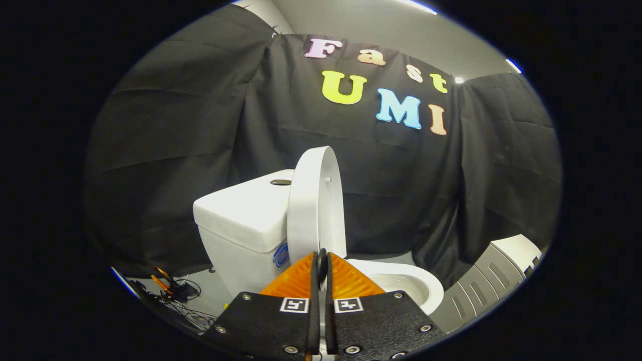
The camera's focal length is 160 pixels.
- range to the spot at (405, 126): 1014 mm
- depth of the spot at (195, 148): 665 mm
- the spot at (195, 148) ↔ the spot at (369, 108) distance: 1153 mm
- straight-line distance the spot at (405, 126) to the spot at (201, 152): 1368 mm
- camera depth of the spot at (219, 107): 730 mm
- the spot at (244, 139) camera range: 953 mm
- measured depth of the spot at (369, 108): 990 mm
